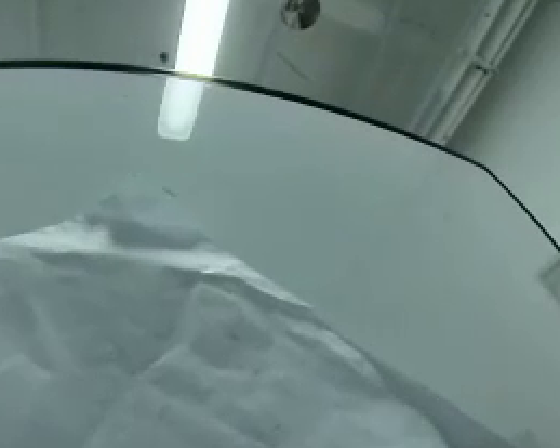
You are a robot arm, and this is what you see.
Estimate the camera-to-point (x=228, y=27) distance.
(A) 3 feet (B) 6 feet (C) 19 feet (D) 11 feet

B

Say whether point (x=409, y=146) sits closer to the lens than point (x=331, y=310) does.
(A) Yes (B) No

B

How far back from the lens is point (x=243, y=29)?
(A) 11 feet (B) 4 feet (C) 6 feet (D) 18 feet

C

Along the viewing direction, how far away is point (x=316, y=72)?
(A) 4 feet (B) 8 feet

B

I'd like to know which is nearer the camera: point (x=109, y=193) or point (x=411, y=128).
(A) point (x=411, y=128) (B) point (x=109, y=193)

B

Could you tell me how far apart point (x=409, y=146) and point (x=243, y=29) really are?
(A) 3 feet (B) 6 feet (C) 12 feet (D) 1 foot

B

